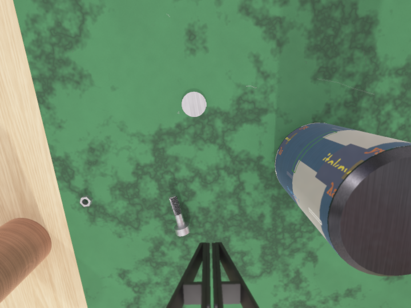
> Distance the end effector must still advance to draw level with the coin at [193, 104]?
about 10.9 centimeters
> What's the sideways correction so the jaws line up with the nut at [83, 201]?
left by 12.4 centimeters
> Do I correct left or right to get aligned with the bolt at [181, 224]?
left
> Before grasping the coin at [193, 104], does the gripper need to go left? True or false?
true
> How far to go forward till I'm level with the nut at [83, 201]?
about 11.0 centimeters
